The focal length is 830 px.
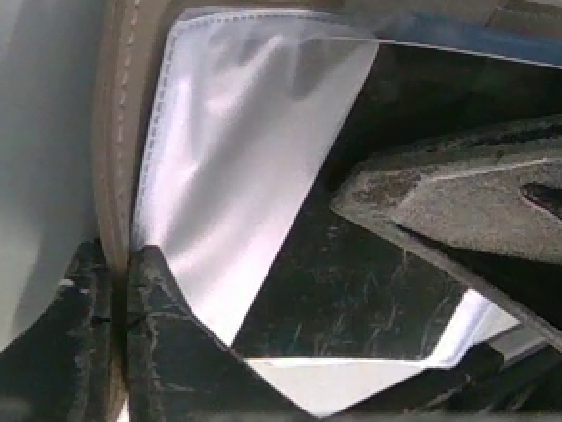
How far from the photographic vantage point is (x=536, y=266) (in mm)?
183

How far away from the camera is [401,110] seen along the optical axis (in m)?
0.167

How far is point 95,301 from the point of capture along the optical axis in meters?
0.113

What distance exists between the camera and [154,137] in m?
0.135

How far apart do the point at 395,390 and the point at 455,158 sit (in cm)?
18.5

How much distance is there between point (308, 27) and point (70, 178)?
0.159 feet

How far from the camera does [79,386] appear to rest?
0.085 meters

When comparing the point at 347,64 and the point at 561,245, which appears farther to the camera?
the point at 561,245

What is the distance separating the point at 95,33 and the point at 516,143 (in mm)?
83

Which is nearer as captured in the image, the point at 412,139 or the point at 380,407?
the point at 412,139

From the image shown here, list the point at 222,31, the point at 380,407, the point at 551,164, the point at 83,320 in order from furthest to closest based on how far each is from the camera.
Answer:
the point at 380,407
the point at 551,164
the point at 222,31
the point at 83,320

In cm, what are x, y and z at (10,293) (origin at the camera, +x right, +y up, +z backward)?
(-4.8, -1.5, -14.2)

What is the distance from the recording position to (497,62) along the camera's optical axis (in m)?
0.167

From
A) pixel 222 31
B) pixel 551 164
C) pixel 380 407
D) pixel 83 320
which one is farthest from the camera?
pixel 380 407

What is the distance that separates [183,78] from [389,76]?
0.146 ft

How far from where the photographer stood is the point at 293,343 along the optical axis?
0.201 meters

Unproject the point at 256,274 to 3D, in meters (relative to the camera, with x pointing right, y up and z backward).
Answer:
(-0.006, -0.013, -0.178)

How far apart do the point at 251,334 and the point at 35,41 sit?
9.6 cm

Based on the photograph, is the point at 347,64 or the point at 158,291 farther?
the point at 347,64

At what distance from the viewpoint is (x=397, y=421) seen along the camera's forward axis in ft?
0.119

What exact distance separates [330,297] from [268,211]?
1.50 inches

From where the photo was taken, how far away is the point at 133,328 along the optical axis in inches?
4.16

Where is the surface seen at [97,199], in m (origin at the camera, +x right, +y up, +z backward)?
(-0.030, 0.002, -0.134)
